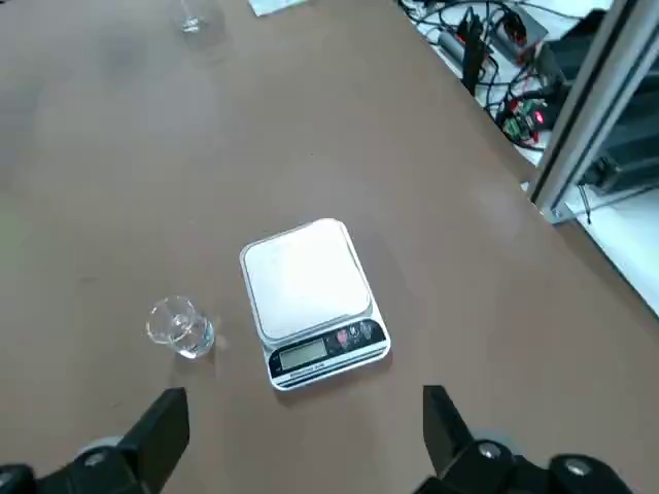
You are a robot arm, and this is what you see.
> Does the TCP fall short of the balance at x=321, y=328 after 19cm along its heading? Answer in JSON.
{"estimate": true}
